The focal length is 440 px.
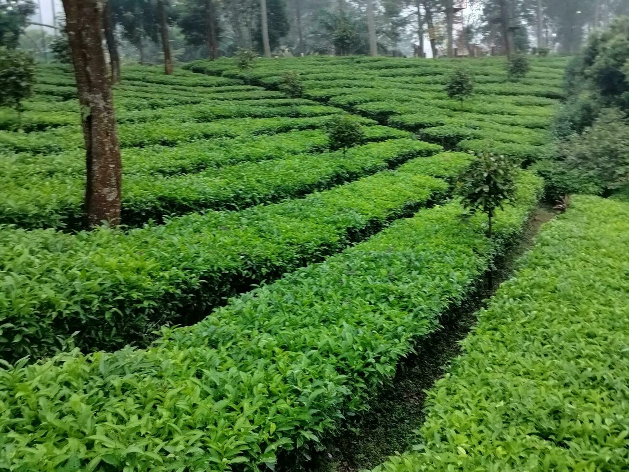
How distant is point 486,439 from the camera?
2.73m

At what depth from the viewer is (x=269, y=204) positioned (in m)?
7.59

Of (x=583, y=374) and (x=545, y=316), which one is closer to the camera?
(x=583, y=374)

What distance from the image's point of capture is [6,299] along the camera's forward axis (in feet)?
11.0

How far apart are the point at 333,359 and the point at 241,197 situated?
478 centimetres

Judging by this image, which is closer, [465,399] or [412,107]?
[465,399]

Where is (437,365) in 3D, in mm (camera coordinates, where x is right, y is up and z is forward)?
(1367, -1445, 4859)

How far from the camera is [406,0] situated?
138 feet

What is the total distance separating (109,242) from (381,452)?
360 cm

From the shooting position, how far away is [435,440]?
111 inches

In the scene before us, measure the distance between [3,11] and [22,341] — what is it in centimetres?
2533

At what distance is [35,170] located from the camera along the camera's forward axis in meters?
7.08

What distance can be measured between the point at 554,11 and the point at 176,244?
5749cm

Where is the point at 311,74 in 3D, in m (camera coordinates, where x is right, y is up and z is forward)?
(-0.16, 9.02, 24.44)

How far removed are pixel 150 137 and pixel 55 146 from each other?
231 cm

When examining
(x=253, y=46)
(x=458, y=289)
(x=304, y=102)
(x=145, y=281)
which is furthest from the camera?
(x=253, y=46)

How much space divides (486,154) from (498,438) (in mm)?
4915

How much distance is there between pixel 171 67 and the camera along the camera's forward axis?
2461cm

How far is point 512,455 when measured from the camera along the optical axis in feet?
8.48

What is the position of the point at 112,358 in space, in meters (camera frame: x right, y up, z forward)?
(-1.42, -0.86, 3.08)

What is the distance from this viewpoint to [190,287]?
4.58 meters

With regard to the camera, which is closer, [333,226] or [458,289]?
[458,289]

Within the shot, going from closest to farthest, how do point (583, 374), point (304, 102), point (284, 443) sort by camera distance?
1. point (284, 443)
2. point (583, 374)
3. point (304, 102)
